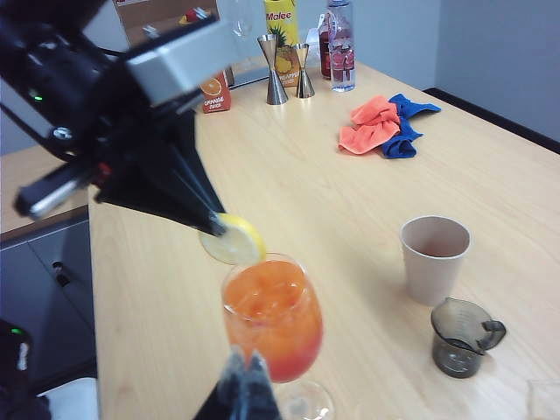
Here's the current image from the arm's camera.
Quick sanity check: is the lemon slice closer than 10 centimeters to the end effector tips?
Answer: No.
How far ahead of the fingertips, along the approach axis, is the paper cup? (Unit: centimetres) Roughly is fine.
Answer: Roughly 34 centimeters ahead of the tips.
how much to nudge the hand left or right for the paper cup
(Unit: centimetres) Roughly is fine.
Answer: I'd say 19 centimeters right.
